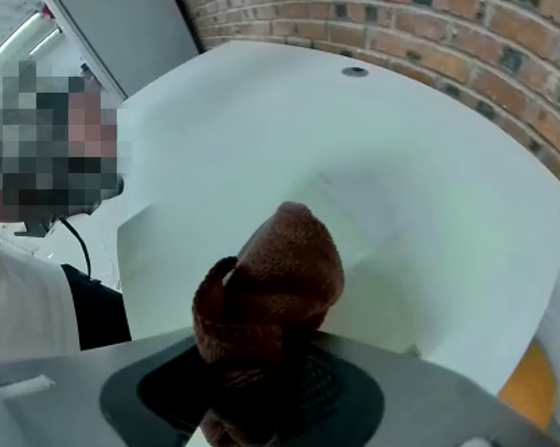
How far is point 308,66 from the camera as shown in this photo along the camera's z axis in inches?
16.69

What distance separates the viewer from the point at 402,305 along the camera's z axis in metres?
0.12

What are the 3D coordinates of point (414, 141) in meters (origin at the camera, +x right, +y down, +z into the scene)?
(0.195, -0.115, 0.259)

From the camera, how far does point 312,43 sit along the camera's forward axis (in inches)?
19.21

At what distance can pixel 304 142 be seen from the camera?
28.5 cm

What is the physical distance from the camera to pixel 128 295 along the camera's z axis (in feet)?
0.47

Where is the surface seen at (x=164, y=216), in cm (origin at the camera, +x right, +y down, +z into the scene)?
(-11.8, -0.7, 18.6)

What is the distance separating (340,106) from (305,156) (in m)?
0.14

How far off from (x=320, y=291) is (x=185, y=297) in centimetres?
11.1

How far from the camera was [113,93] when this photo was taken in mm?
738

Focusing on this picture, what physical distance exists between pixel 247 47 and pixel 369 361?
898 millimetres

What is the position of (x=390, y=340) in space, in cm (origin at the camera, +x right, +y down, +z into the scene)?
(7.1, 7.2, 11.1)

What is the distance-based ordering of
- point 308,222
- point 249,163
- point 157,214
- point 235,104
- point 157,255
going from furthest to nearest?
point 235,104
point 249,163
point 157,214
point 157,255
point 308,222

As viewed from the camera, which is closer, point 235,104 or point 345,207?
point 345,207

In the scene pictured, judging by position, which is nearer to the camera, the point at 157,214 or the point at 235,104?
the point at 157,214

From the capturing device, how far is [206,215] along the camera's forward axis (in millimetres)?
181

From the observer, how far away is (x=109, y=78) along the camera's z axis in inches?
26.68

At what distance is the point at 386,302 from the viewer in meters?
0.12

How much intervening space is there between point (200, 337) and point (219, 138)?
12.95 inches

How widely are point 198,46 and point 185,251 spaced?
1.41 m

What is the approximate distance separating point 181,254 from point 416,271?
0.19m

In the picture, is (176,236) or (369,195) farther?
(369,195)

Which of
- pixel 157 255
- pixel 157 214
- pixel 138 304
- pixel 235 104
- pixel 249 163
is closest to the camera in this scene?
pixel 138 304
